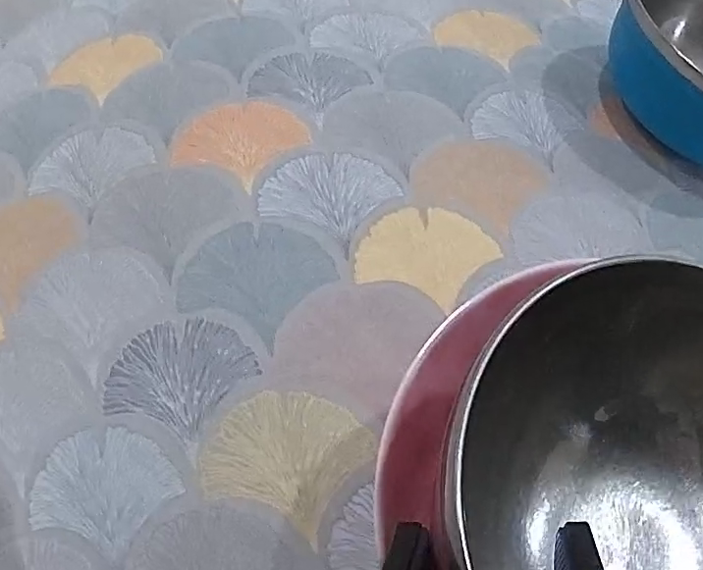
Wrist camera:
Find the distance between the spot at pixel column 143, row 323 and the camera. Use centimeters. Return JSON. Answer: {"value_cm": 20.5}
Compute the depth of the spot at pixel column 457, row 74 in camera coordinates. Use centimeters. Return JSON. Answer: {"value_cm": 28.0}
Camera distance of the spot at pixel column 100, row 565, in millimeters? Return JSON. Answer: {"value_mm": 165}
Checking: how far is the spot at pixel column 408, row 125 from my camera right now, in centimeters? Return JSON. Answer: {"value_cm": 25.9}
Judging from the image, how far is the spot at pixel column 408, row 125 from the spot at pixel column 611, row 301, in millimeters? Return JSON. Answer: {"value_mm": 151}
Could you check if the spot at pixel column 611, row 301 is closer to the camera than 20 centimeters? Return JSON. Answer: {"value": true}
